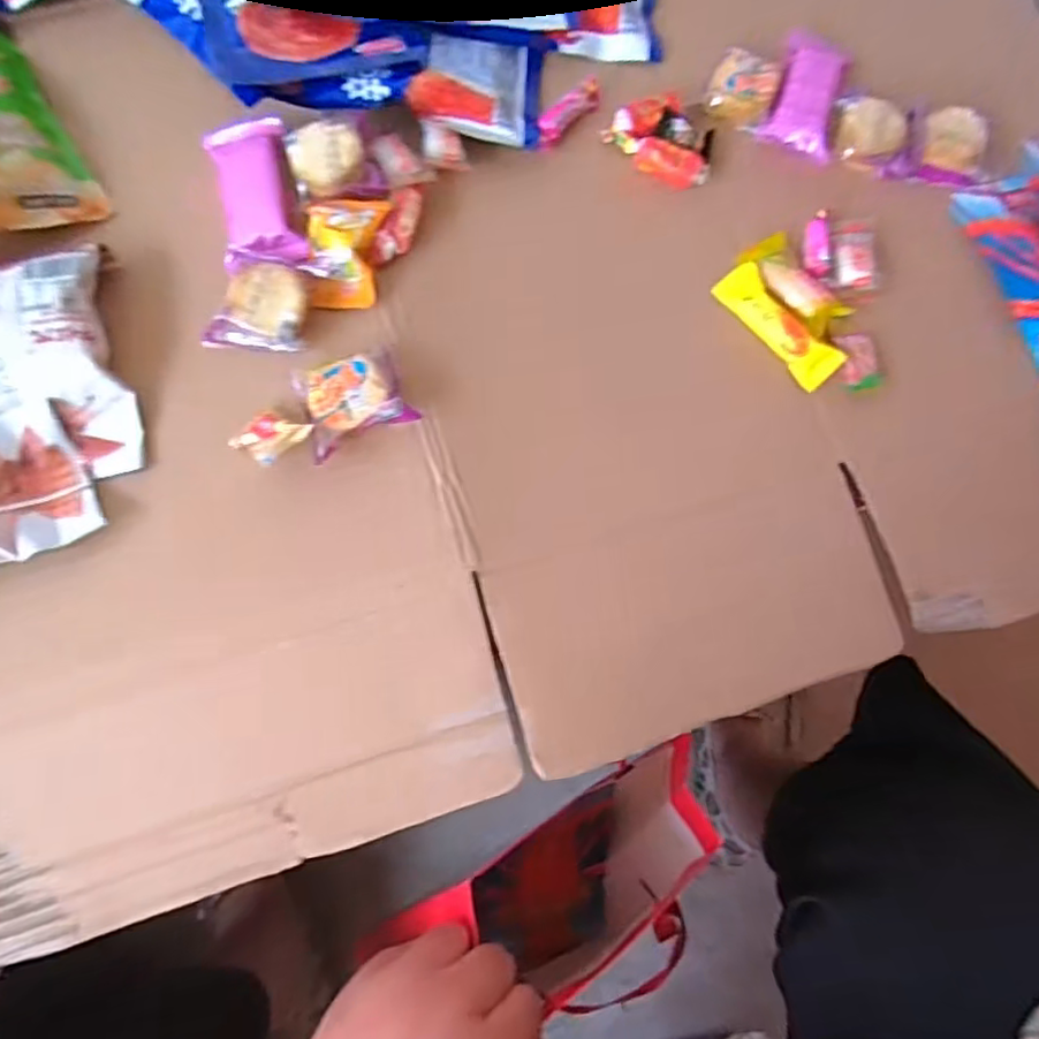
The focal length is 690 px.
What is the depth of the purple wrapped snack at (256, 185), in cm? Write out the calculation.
Opposite edges: (243, 122), (269, 261)
Physical size ~ 8.1 cm
Size in pixels = sqrt((269 - 243)**2 + (261 - 122)**2) = 141 px
Depth = focal length * physical size / size in pixels = 690 * 8.1 / 141 = 39.6 cm
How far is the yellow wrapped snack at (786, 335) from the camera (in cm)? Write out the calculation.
Opposite edges: (726, 273), (830, 378)
Physical size ~ 8.7 cm
Size in pixels = sqrt((830 - 726)**2 + (378 - 273)**2) = 148 px
Depth = focal length * physical size / size in pixels = 690 * 8.7 / 148 = 40.6 cm
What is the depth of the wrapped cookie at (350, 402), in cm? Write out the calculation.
Opposite edges: (315, 456), (419, 413)
Physical size ~ 5.9 cm
Size in pixels = sqrt((419 - 315)**2 + (456 - 413)**2) = 113 px
Depth = focal length * physical size / size in pixels = 690 * 5.9 / 113 = 36.0 cm
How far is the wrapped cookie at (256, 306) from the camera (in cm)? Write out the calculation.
Opposite edges: (211, 319), (305, 318)
Physical size ~ 5.1 cm
Size in pixels = sqrt((305 - 211)**2 + (319 - 318)**2) = 94 px
Depth = focal length * physical size / size in pixels = 690 * 5.1 / 94 = 37.4 cm
